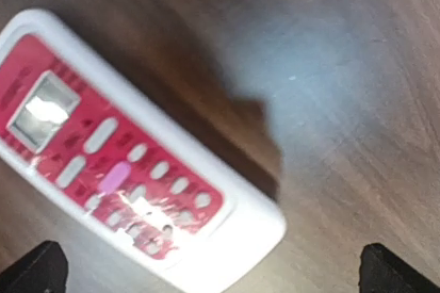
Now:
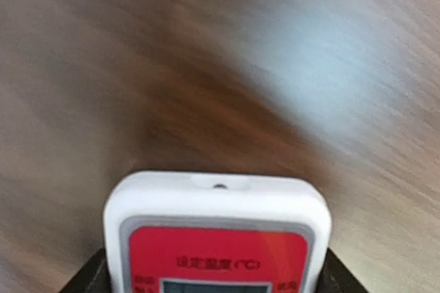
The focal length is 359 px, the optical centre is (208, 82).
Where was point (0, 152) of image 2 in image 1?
out of view
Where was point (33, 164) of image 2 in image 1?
out of view
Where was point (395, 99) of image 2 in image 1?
out of view
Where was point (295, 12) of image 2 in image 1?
out of view
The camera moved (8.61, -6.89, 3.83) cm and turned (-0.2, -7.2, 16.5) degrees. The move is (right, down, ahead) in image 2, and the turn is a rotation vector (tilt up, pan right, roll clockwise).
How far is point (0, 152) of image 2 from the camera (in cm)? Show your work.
Match in image 1: out of view, so can't triangulate
Depth by eye: about 9.0 cm
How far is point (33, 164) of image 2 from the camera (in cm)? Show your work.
Match in image 1: out of view, so can't triangulate
Depth by eye: about 9.0 cm
